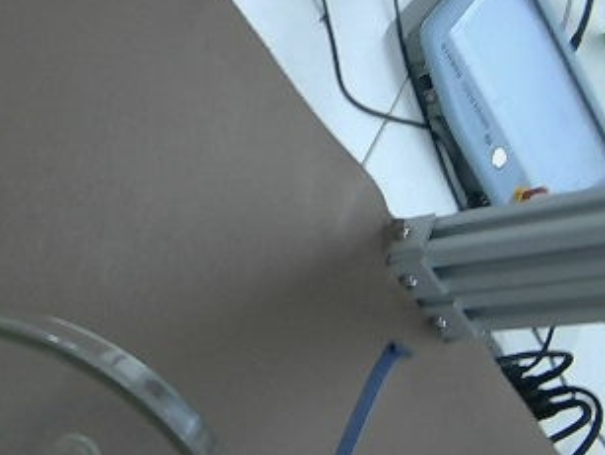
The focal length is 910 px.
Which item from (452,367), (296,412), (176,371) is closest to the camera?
(176,371)

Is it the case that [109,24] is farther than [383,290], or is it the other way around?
[383,290]

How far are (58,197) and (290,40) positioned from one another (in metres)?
0.324

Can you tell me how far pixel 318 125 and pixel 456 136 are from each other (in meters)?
0.282

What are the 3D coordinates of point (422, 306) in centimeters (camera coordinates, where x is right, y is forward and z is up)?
(6.4, 50.8, -4.2)

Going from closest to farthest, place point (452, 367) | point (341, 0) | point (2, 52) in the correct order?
point (2, 52) → point (452, 367) → point (341, 0)

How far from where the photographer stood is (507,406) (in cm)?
56.3

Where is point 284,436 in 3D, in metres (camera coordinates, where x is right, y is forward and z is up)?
(-0.009, 0.427, -0.094)

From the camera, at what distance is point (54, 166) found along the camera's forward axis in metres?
0.355

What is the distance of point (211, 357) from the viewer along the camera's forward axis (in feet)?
1.317

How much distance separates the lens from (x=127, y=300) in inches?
14.66

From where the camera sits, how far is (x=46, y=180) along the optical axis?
0.351 meters

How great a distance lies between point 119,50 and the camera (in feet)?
1.271

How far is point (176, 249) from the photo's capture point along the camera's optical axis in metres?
0.395

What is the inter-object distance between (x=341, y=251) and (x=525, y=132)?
0.385 metres

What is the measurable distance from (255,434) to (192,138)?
0.440 feet

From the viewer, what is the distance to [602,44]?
102.6 cm

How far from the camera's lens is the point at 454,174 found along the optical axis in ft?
2.486

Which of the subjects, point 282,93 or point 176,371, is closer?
point 176,371

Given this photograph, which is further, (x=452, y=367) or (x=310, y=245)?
(x=452, y=367)

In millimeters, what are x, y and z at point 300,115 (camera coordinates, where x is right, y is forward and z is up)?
(-1, 467, 57)

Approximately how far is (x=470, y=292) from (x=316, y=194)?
0.096 metres

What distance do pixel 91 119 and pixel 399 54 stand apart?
1.350 ft
